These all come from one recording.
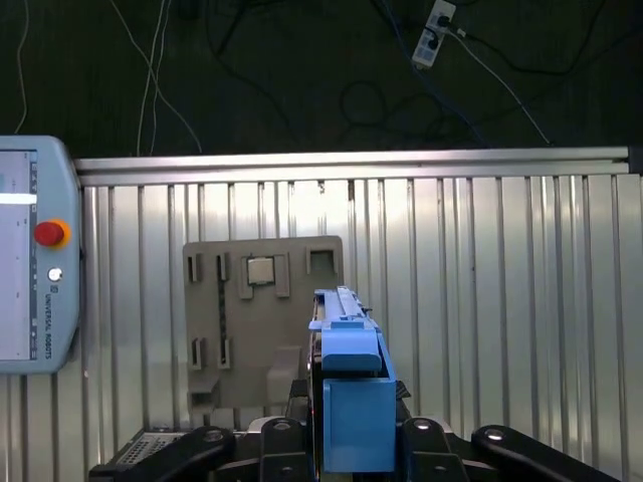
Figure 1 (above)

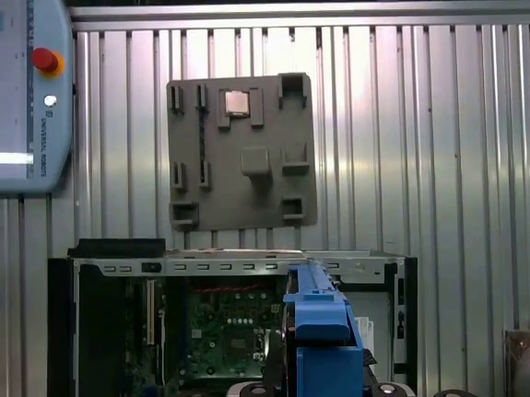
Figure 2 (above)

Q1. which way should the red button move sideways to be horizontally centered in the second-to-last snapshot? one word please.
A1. Right.

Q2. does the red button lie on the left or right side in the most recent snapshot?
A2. Left.

